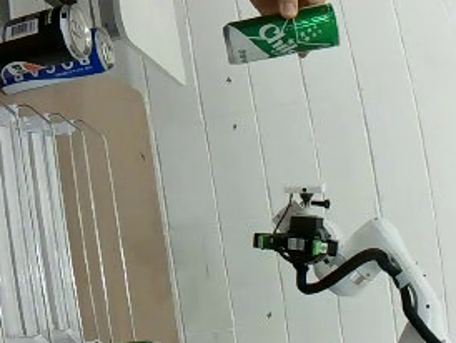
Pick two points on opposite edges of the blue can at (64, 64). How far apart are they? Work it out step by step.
Physical span ~ 13.3 cm
Opposite edges: (2, 90), (111, 45)
Span in pixels = sqrt((111 - 2)**2 + (90 - 45)**2) = 118 px
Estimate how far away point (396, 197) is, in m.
2.01
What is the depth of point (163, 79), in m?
2.22
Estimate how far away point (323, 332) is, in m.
2.06
